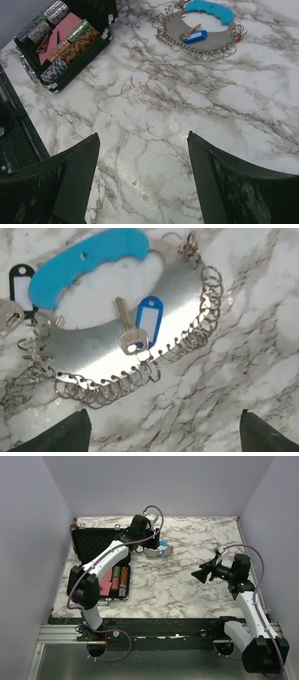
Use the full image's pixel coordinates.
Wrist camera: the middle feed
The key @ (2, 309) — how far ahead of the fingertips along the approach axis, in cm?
15.7 centimetres

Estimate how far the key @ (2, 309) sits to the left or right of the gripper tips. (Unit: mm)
145 millimetres to the left

